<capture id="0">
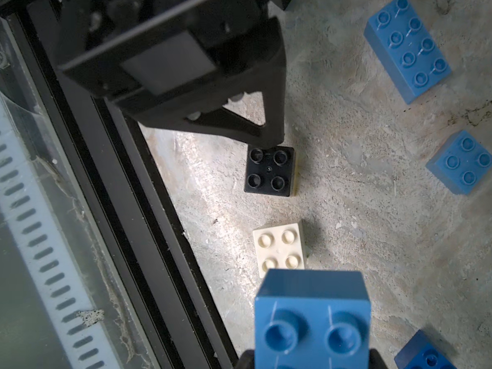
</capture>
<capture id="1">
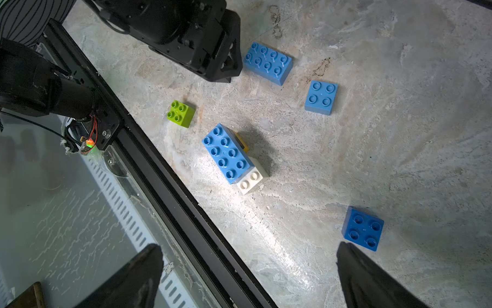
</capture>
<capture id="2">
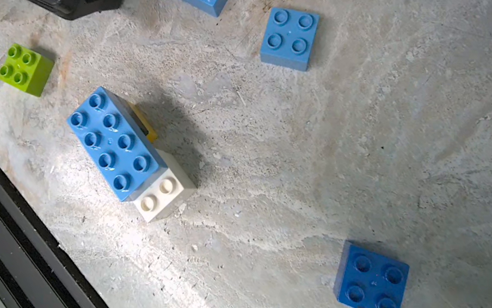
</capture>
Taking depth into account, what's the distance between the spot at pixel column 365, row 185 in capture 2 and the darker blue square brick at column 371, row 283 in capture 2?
About 54 mm.
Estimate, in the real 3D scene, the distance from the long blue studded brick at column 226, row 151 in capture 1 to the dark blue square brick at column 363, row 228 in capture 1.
About 168 mm.
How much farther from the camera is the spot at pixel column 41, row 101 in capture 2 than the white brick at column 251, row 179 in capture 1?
53 mm.
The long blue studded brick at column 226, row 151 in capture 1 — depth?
About 215 mm.
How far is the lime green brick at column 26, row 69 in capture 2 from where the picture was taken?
About 256 mm.
